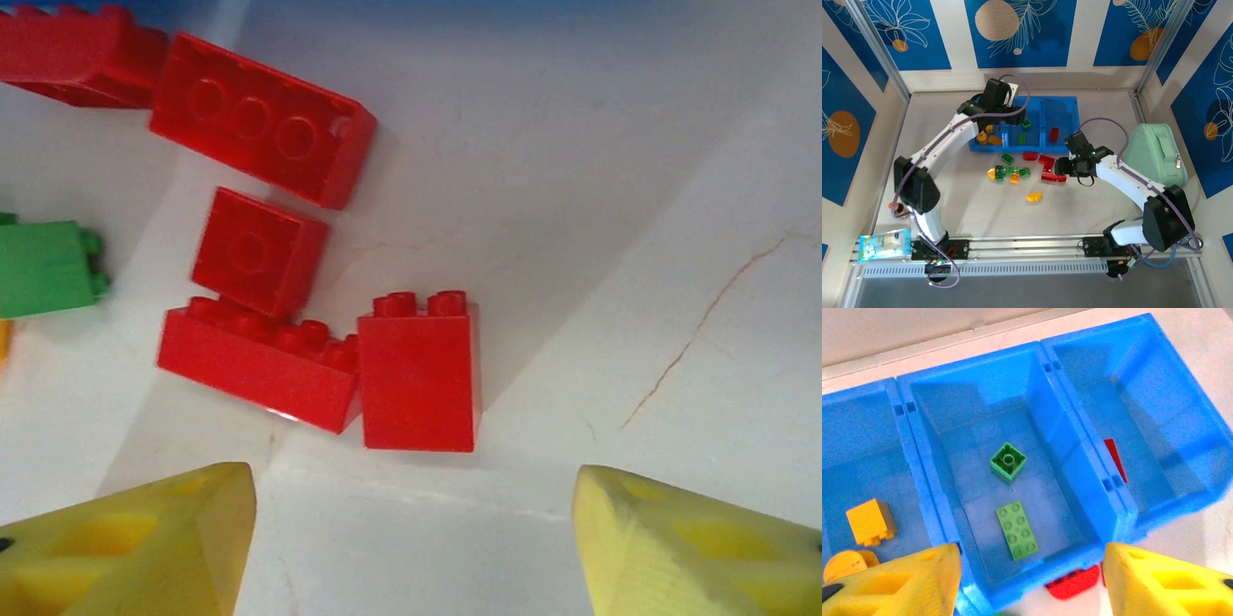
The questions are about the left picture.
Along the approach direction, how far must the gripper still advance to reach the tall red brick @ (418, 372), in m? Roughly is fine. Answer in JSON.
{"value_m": 0.05}
